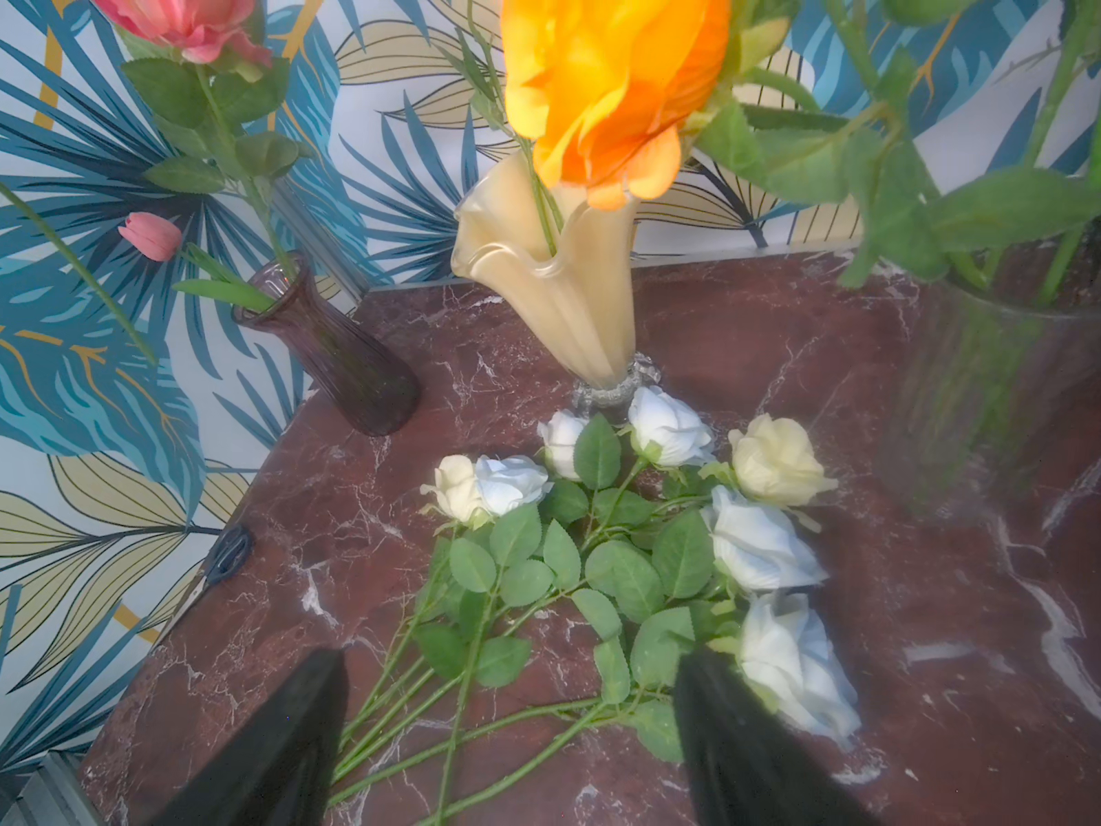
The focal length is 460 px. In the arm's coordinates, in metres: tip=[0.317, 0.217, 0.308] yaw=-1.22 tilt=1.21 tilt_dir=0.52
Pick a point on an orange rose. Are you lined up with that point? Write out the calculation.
Orange rose: at (611, 64)
Going straight down, the gripper lands at: (693, 783)
Gap right in the picture ≈ 0.050 m (measured parallel to the ground, though from here the point appears left of the landing spot)
Gap up in the picture ≈ 0.099 m
Picture right, in the arm's axes = (cos(yaw), sin(yaw)) = (cos(-1.22), sin(-1.22)) = (0.344, -0.939)
Picture up, in the arm's axes = (-sin(yaw), cos(yaw)) = (0.939, 0.344)
Move = gap right × picture right + gap up × picture up = 0.050 × (0.344, -0.939) + 0.099 × (0.939, 0.344) = (0.110, -0.013) m
New position = tip + move = (0.317, 0.217) + (0.110, -0.013) = (0.427, 0.204) m
Distance to move = √(0.110² + (-0.013)²) = 0.111 m
Lined up (within 0.02 m)? 0.111 ≥ 0.02, so no
